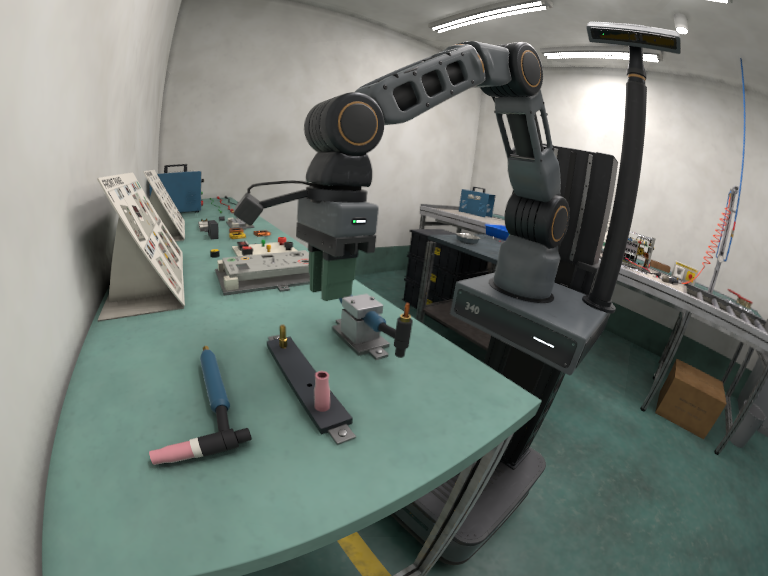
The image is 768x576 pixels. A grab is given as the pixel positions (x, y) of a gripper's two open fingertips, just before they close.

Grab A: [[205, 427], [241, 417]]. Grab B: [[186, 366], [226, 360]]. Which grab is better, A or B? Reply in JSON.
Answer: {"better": "A", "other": "off_balance"}

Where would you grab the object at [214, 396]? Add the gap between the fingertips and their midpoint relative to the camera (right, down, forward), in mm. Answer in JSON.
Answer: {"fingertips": [[200, 402], [234, 393]], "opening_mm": 46, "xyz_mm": [-203, 134, 334]}

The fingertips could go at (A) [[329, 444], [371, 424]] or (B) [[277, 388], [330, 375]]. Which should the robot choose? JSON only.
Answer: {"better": "B", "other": "slips"}

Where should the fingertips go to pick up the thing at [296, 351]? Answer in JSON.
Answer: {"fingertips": [[278, 391], [331, 377]]}

